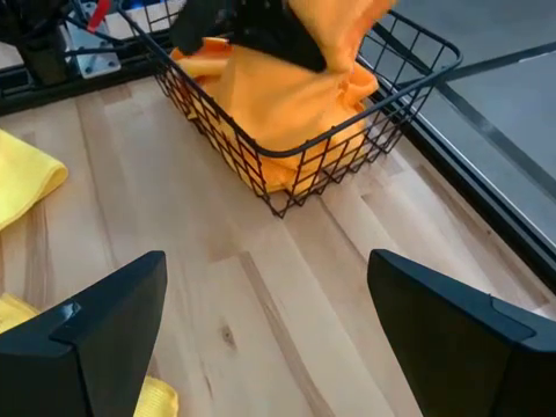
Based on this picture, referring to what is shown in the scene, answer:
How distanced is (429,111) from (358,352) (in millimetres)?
1689

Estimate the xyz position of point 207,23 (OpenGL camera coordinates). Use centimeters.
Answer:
(-4.3, 11.3, -22.6)

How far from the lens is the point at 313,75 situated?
12.48 inches

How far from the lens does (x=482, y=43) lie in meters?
2.106

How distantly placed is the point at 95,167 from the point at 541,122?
1954mm

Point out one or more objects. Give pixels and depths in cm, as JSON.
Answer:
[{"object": "basket", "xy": [301, 127], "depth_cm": 34.4}]

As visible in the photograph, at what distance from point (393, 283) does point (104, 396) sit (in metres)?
0.069

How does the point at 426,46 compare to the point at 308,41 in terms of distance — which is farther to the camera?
the point at 426,46

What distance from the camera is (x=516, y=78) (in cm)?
194.5

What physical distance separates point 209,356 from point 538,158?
5.816 ft

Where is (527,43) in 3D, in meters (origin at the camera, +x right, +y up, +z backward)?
(1.316, 0.875, -2.118)

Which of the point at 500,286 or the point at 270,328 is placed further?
the point at 500,286

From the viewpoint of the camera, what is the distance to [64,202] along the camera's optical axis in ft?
1.232

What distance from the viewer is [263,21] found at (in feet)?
0.931

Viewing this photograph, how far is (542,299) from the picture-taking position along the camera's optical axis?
0.348m

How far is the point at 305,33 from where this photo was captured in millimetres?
287

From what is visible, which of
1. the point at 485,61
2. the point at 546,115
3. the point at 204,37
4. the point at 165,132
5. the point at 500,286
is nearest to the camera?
the point at 204,37

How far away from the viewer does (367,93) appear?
414mm
